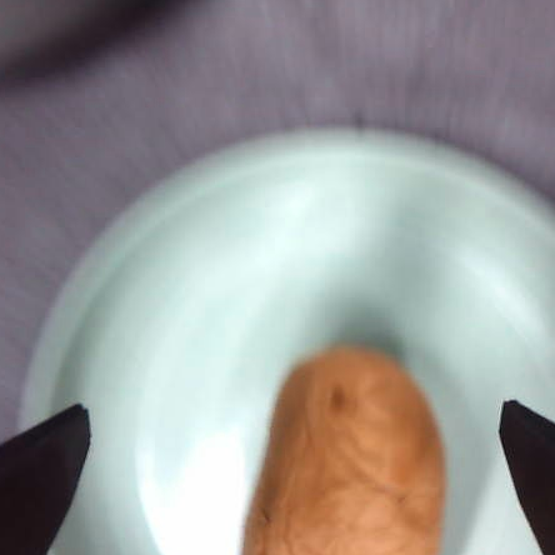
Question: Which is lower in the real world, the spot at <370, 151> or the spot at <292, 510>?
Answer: It's the spot at <370, 151>.

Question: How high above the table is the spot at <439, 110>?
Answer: It's 0.0cm up.

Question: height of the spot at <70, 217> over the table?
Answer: It's 0.0cm up.

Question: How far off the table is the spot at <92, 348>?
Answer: It's 1.6cm up.

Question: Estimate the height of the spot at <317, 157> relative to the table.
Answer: It's 1.8cm up.

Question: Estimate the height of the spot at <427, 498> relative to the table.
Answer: Its height is 4.5cm.

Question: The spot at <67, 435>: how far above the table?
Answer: Its height is 10.5cm.

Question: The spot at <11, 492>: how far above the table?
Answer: It's 11.9cm up.

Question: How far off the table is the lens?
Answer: It's 19.6cm up.

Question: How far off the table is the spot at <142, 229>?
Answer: Its height is 2.1cm.

